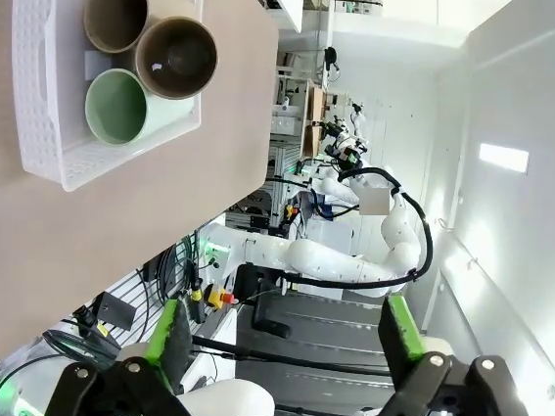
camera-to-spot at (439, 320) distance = 12 ft
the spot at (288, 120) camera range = 10 ft
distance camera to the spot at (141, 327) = 3 ft
